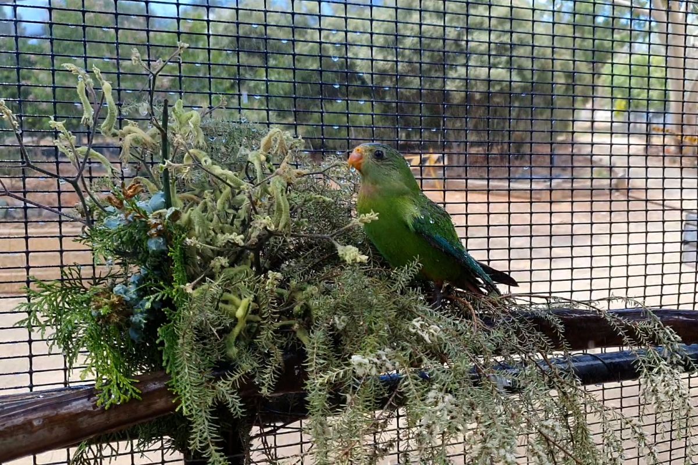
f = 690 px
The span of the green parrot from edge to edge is 6.6 centimeters.
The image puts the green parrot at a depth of 60.7 centimeters.
